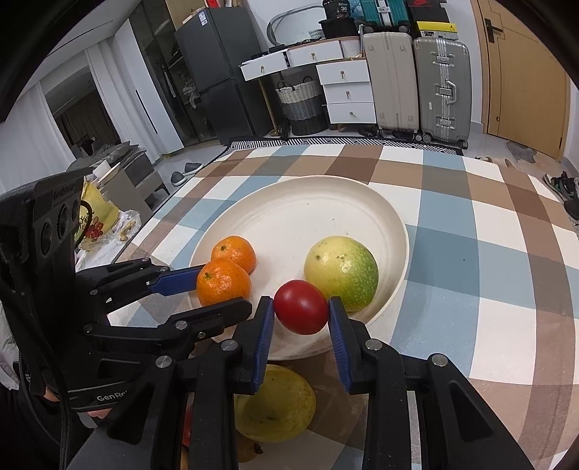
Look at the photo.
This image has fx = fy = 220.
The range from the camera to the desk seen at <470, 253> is 15.7 cm.
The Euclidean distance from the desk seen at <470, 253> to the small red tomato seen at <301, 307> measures 16.2 cm.
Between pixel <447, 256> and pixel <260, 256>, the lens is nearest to pixel <447, 256>.
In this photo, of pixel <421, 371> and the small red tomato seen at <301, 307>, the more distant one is the small red tomato seen at <301, 307>.
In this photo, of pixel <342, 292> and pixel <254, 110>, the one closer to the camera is pixel <342, 292>.
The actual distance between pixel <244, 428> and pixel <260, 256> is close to 15.7 cm.
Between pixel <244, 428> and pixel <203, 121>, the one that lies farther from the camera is pixel <203, 121>.
